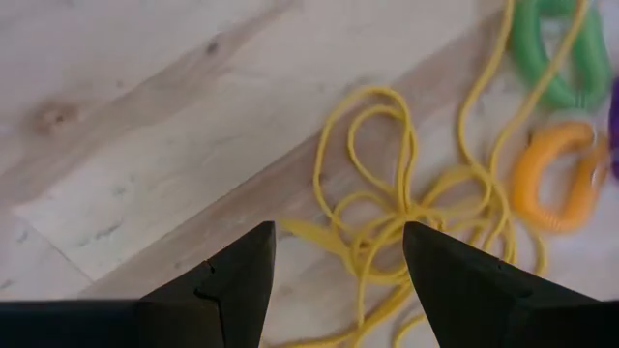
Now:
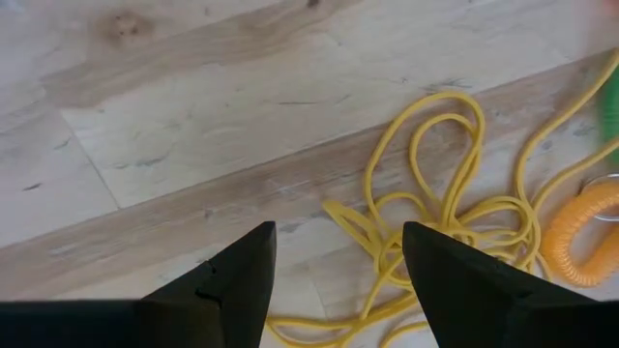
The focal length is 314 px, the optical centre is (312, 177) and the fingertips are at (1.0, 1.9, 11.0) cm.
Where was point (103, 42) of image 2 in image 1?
[35, 135]
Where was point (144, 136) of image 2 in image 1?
[96, 209]
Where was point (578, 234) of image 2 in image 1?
[544, 182]
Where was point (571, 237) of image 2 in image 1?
[536, 188]
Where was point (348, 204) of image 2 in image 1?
[308, 217]
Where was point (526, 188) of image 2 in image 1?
[475, 153]
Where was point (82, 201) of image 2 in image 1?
[55, 286]
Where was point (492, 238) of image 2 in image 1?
[459, 210]
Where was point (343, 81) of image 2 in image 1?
[265, 106]
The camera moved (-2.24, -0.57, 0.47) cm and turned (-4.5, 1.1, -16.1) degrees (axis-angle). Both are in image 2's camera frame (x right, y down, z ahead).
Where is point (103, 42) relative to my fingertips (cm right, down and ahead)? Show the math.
Same point in image 1: (35, 135)
Lens distortion: small
With the camera's turn undone = (35, 135) rotated by (4.5, -1.1, 16.1) degrees = (44, 29)
Parallax in x = 44 − 103 = -59 px
Pixels from centre = 44 − 312 = -268 px
Depth = (focal length × move right − pixels from centre × move ahead) ÷ parallax = (314 × (-2.24) − (-268) × 0.47) ÷ (-59) = (-703.36 − (-125.96)) ÷ (-59) = -577.4 ÷ (-59) = 9.8 cm
Right of the camera = (x − centre x) × depth ÷ focal length = (103 − 312) × 9.8 ÷ 314 = -6.5 cm
Down from the camera = (y − centre y) × depth ÷ focal length = (42 − 177) × 9.8 ÷ 314 = -4.2 cm
Offset = (right, down, depth) − fingertips = (-6.5, -4.2, 9.8) − (1.0, 1.9, 11.0) = (-7.5, -6.1, -1.2) cm
Between the fingers? no
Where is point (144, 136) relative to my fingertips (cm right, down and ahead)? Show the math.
Same point in image 1: (96, 209)
Lens distortion: small
With the camera's turn undone = (96, 209) rotated by (4.5, -1.1, 16.1) degrees = (90, 122)
Parallax in x = 90 − 144 = -54 px
Pixels from centre = 90 − 312 = -222 px
Depth = (focal length × move right − pixels from centre × move ahead) ÷ parallax = (314 × (-2.24) − (-222) × 0.47) ÷ (-54) = (-703.36 − (-104.34)) ÷ (-54) = -599.02 ÷ (-54) = 11.1 cm
Right of the camera = (x − centre x) × depth ÷ focal length = (144 − 312) × 11.1 ÷ 314 = -5.9 cm
Down from the camera = (y − centre y) × depth ÷ focal length = (136 − 177) × 11.1 ÷ 314 = -1.4 cm
Offset = (right, down, depth) − fingertips = (-5.9, -1.4, 11.1) − (1.0, 1.9, 11.0) = (-6.9, -3.3, 0.1) cm
Between the fingers? no
